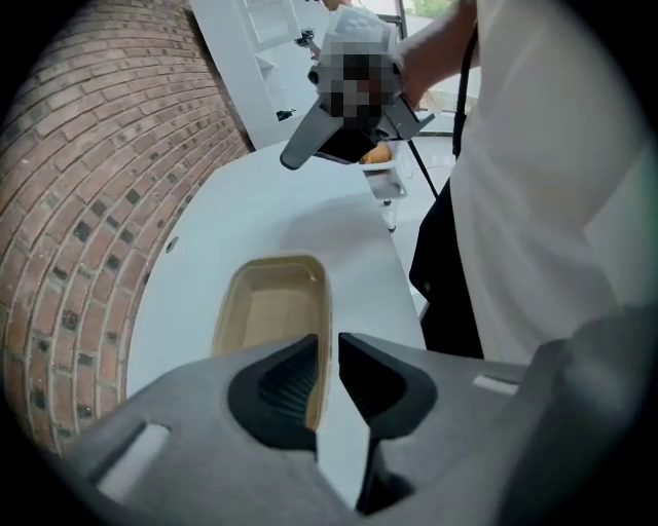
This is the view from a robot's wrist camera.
Operator: Which is farther out, the shallow tan rectangular tray at pixel (272, 309) or the white worktop at pixel (339, 221)?
Robot: Farther: the white worktop
Operator: Which is farther out, the surface at (326, 258) or the surface at (394, 205)?
Robot: Farther: the surface at (394, 205)
Operator: Which is farther out, the surface at (361, 235) or the surface at (299, 329)?
Robot: Farther: the surface at (361, 235)
Operator: Which is farther out, the surface at (244, 171) or the surface at (200, 296)?
Robot: Farther: the surface at (244, 171)
Operator: Is the camera more than 0.11 metres away from the surface at (193, 288)?
Robot: yes
